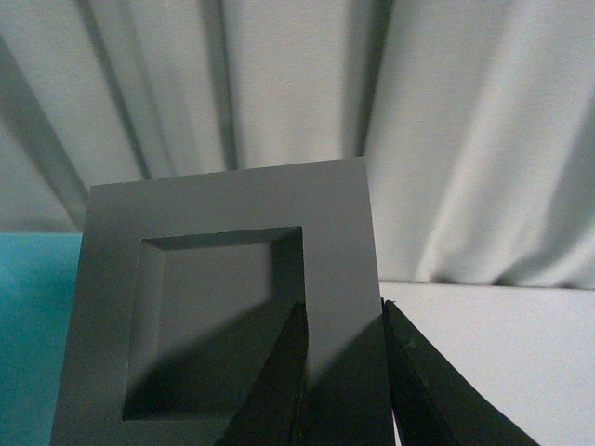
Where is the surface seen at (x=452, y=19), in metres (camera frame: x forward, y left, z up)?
(0.229, -0.096, 0.131)

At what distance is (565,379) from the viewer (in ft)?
1.233

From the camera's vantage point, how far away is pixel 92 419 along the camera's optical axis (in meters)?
0.096

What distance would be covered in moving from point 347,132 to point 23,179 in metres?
0.328

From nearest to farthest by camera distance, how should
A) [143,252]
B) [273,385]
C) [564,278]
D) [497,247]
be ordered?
[273,385] < [143,252] < [497,247] < [564,278]

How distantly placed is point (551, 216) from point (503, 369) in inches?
6.64

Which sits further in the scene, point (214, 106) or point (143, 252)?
point (214, 106)

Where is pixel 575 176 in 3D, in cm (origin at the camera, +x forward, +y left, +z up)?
(34.5, -26.1, 4.8)

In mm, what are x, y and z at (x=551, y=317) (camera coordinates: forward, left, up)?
(430, -297, -105)

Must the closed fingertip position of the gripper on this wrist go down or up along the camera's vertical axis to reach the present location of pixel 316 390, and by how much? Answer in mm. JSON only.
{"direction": "down", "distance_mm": 18}

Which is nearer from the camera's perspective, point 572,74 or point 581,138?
point 572,74

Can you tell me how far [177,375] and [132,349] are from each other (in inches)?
0.61

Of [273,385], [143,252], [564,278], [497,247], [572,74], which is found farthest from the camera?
[564,278]

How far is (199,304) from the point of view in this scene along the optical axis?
0.370 ft

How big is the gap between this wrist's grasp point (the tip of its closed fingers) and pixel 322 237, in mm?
20

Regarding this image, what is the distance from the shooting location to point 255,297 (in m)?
0.111

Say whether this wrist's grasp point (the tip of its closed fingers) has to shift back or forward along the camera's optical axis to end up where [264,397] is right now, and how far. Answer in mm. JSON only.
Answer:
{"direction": "back", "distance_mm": 33}

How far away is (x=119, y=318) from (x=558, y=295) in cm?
51.2

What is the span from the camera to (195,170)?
1.095ft

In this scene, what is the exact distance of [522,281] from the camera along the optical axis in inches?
18.05

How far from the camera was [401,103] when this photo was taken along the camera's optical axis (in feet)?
0.898

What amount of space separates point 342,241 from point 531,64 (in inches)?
10.02

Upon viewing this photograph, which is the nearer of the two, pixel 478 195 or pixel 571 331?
pixel 478 195

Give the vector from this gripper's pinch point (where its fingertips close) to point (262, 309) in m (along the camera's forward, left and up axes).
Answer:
(0.010, 0.018, -0.002)

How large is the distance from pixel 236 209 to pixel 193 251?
0.072 ft

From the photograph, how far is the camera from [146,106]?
29.2 centimetres

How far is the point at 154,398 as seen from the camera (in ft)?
0.348
